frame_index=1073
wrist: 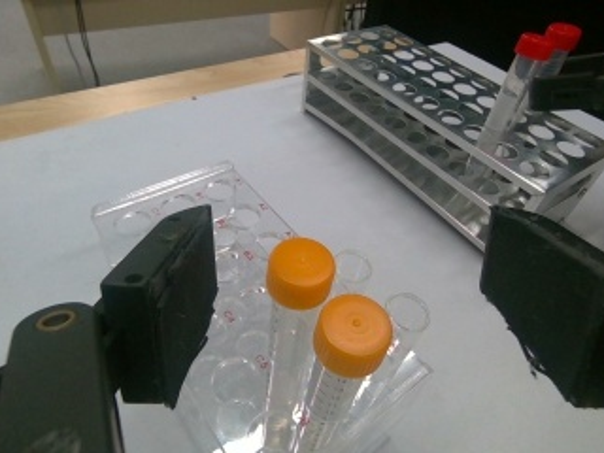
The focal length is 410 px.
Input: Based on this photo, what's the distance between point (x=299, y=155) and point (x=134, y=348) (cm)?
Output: The distance separating point (x=299, y=155) and point (x=134, y=348) is roughly 31.1 cm.
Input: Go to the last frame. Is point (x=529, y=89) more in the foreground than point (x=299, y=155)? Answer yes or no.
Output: Yes
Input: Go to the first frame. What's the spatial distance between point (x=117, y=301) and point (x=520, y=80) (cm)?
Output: distance from point (x=117, y=301) to point (x=520, y=80) is roughly 28.2 cm
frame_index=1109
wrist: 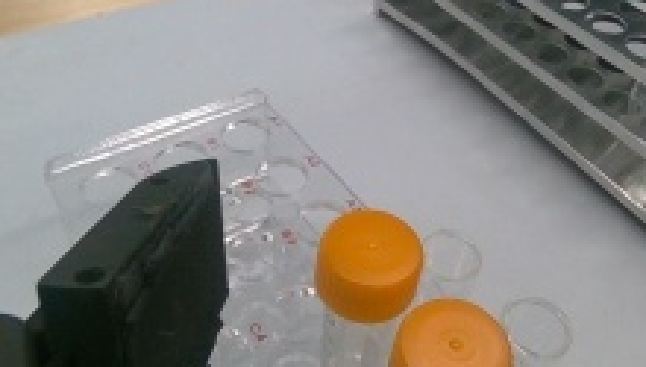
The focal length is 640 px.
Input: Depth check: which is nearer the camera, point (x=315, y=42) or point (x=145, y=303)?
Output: Of point (x=315, y=42) and point (x=145, y=303), the camera is closer to point (x=145, y=303).
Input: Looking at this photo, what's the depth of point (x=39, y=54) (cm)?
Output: The distance between the lens and point (x=39, y=54) is 37.3 cm.
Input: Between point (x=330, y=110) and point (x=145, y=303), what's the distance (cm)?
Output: The 3D distance between point (x=330, y=110) and point (x=145, y=303) comes to 28.3 cm.
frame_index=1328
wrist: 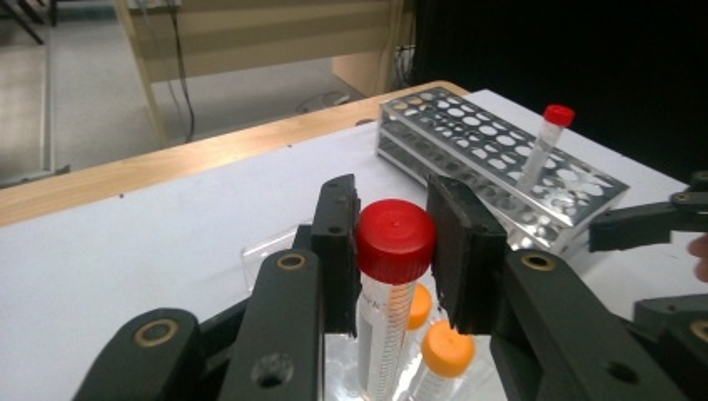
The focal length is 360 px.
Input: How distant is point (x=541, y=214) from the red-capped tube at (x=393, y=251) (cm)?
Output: Point (x=541, y=214) lies at a distance from the red-capped tube at (x=393, y=251) of about 25.3 cm.
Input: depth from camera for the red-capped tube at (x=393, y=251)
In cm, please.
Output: From the viewpoint of this photo, the red-capped tube at (x=393, y=251) is 9.0 cm away.
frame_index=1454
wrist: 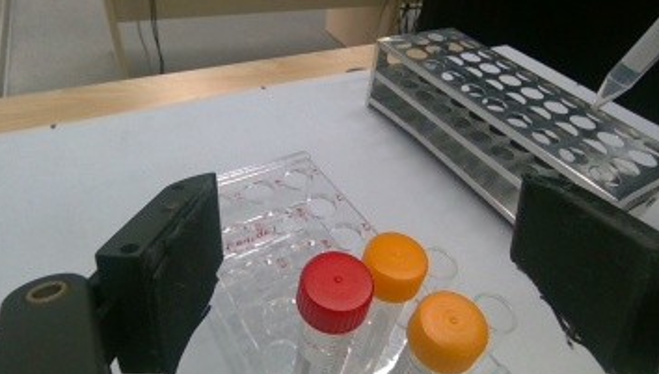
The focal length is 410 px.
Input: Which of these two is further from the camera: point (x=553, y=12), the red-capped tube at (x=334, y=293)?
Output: Comparing how far point (x=553, y=12) and the red-capped tube at (x=334, y=293) are from the camera, the farther is point (x=553, y=12).
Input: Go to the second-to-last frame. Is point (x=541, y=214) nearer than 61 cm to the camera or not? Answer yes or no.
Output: Yes
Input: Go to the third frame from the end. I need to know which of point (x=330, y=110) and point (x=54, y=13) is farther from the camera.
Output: Of the pair point (x=330, y=110) and point (x=54, y=13), the one farther out is point (x=54, y=13).
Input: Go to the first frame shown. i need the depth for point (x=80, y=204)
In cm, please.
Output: The z-distance from the camera to point (x=80, y=204) is 30.2 cm.
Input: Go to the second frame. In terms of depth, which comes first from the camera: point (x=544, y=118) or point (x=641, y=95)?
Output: Between point (x=544, y=118) and point (x=641, y=95), the one closer to the camera is point (x=641, y=95).
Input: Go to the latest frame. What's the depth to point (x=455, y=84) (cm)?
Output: In camera coordinates, point (x=455, y=84) has a depth of 33.1 cm.
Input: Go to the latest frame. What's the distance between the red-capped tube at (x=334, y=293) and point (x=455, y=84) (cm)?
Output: The real-world distance between the red-capped tube at (x=334, y=293) and point (x=455, y=84) is approximately 27.0 cm.
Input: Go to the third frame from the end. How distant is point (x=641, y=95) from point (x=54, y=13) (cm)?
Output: The straight-line distance between point (x=54, y=13) and point (x=641, y=95) is 36.9 cm.
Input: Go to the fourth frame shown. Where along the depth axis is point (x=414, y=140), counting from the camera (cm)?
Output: Relative to the camera, point (x=414, y=140) sits at a depth of 39.4 cm.
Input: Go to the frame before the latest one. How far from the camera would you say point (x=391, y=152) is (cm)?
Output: The distance from the camera to point (x=391, y=152) comes out to 44.5 cm.
